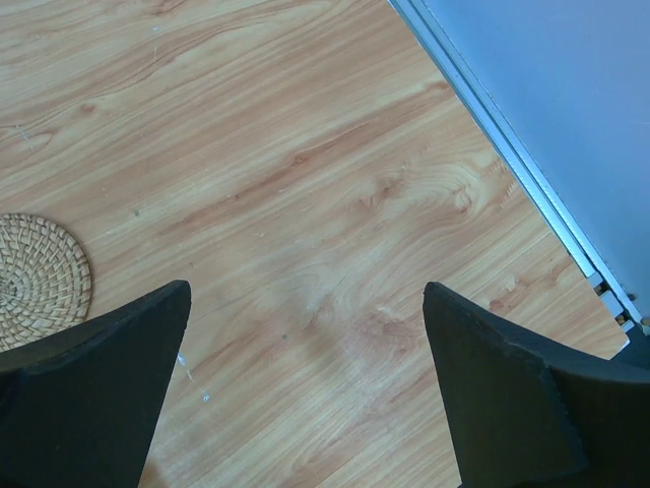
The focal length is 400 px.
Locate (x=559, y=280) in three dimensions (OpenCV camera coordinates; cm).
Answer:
(18.7, 3.0, 30.9)

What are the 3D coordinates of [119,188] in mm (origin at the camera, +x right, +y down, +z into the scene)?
(-144, -38, 279)

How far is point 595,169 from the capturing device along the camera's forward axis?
0.33 metres

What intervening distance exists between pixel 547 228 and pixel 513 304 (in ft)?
0.23

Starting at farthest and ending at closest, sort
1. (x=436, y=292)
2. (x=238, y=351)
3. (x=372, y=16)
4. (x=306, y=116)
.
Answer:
(x=372, y=16) > (x=306, y=116) > (x=238, y=351) > (x=436, y=292)

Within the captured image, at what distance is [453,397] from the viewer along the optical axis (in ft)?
0.39

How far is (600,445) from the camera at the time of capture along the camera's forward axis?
0.06 m

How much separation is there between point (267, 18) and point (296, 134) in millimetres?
105

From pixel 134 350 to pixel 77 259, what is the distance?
0.20 metres

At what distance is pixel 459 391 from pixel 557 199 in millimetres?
333

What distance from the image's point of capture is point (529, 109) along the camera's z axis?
1.172 ft

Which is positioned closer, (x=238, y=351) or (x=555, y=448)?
(x=555, y=448)

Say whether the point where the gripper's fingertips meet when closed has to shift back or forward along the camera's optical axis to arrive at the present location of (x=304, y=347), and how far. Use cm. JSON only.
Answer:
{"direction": "forward", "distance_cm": 12.5}

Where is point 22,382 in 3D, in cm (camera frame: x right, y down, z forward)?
(-5.2, 2.4, 6.8)

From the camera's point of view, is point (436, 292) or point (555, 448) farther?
point (436, 292)

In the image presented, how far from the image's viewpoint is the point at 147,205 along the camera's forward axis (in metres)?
0.28

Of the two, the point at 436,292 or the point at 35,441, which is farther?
the point at 436,292

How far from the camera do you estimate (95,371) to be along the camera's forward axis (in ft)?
0.29

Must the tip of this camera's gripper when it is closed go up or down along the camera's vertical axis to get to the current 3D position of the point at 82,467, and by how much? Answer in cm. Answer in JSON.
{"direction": "down", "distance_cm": 2.9}

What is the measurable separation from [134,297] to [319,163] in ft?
0.53

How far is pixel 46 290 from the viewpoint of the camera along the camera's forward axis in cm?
26.0

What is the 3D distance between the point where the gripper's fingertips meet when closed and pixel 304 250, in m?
0.14

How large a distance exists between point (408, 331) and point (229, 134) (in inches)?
7.79

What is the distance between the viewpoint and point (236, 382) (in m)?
0.26

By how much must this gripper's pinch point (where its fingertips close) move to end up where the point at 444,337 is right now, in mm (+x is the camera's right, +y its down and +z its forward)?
(46, 11, -23)

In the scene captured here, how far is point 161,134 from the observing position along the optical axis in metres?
0.29

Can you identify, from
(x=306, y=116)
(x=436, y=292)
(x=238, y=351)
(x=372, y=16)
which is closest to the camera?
(x=436, y=292)
